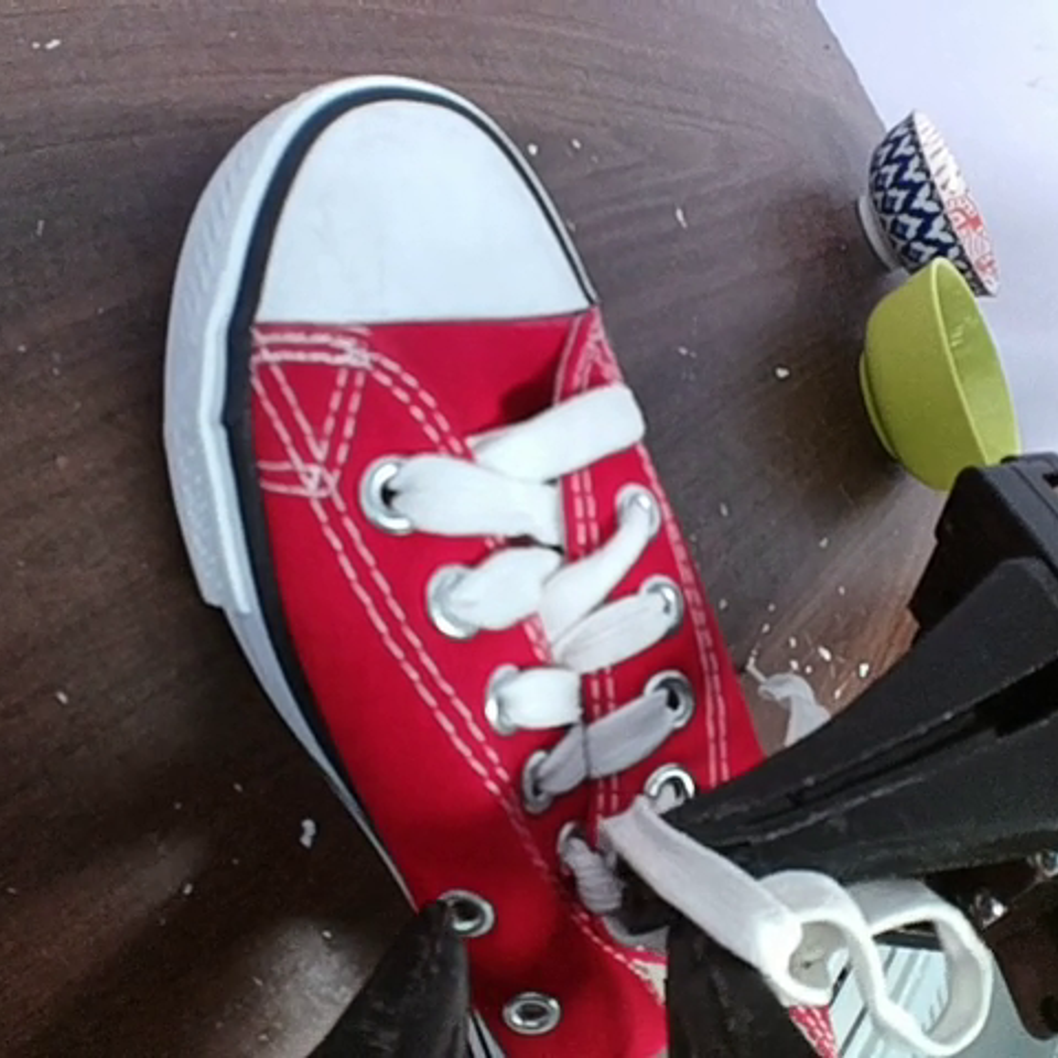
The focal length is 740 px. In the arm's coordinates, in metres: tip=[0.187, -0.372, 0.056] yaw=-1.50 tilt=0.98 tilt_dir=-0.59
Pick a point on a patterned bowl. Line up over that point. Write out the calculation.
Patterned bowl: pixel (931, 190)
Where the gripper would land: (539, 930)
Gap right in the image ≈ 0.232 m
Gap up in the image ≈ 0.288 m
Image right, in the arm's axes = (cos(yaw), sin(yaw)) = (cos(-1.50), sin(-1.50)) = (0.071, -0.997)
Image up, in the arm's axes = (-sin(yaw), cos(yaw)) = (0.997, 0.071)
Move = gap right × image right + gap up × image up = 0.232 × (0.071, -0.997) + 0.288 × (0.997, 0.071) = (0.304, -0.211) m
Goal = tip + move = (0.187, -0.372) + (0.304, -0.211) = (0.491, -0.583) m
Length of the move = √(0.304² + (-0.211)²) = 0.370 m
Lined up before the move (within 0.02 m)? 0.370 ≥ 0.02, so no
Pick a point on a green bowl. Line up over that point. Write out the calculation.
Green bowl: pixel (940, 373)
Where the gripper would land: (539, 930)
Gap right in the image ≈ 0.194 m
Gap up in the image ≈ 0.167 m
Image right, in the arm's axes = (cos(yaw), sin(yaw)) = (cos(-1.50), sin(-1.50)) = (0.071, -0.997)
Image up, in the arm's axes = (-sin(yaw), cos(yaw)) = (0.997, 0.071)
Move = gap right × image right + gap up × image up = 0.194 × (0.071, -0.997) + 0.167 × (0.997, 0.071) = (0.180, -0.182) m
Goal = tip + move = (0.187, -0.372) + (0.180, -0.182) = (0.367, -0.554) m
Length of the move = √(0.180² + (-0.182)²) = 0.256 m
Lined up before the move (within 0.02 m)? 0.256 ≥ 0.02, so no
